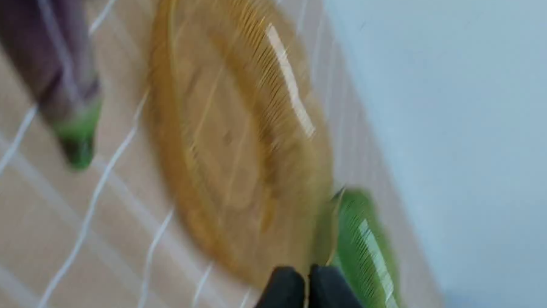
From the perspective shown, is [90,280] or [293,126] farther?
[293,126]

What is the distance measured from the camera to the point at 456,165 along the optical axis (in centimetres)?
95.2

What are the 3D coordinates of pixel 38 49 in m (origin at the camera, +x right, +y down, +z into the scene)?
(-0.094, -0.042, 0.226)

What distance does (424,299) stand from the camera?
1033 mm

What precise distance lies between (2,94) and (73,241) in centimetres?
6.9

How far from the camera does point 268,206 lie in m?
0.444

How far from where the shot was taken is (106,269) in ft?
0.863

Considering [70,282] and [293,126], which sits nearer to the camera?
[70,282]

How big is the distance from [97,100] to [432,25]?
0.642m

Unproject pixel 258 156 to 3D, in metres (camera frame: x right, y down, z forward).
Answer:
(-0.012, 0.002, 0.449)

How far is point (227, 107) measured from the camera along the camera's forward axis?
41.5cm

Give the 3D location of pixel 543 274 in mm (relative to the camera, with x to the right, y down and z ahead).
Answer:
(545, 244, 1085)

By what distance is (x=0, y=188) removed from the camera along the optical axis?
221mm

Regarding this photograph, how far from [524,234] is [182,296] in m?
0.892

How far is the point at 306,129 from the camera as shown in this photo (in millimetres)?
489

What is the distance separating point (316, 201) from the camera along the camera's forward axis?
488 millimetres

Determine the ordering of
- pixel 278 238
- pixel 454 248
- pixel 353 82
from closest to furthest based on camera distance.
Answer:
1. pixel 278 238
2. pixel 353 82
3. pixel 454 248

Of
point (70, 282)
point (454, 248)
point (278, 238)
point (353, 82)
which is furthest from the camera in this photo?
point (454, 248)

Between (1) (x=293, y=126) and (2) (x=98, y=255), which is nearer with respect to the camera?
(2) (x=98, y=255)

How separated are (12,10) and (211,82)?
18.9cm

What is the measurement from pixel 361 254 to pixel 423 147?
431 millimetres

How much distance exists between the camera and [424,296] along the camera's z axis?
1.036 m
